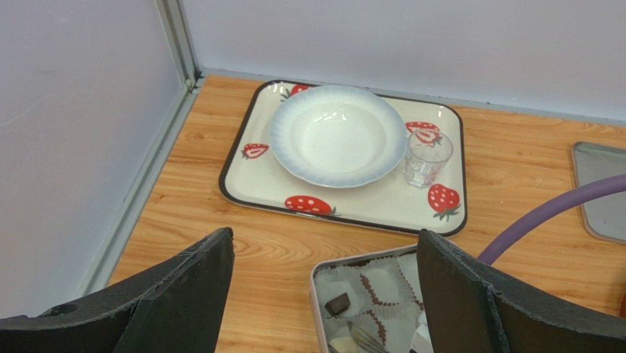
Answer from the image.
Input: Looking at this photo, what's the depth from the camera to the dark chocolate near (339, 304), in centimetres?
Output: 44.5 cm
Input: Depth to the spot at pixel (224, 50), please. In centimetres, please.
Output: 72.0 cm
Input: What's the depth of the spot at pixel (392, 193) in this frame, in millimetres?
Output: 568 mm
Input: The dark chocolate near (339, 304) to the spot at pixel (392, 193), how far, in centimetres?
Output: 19.5 cm
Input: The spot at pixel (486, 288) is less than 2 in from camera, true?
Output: no
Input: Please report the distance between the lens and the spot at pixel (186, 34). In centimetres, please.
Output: 69.9 cm
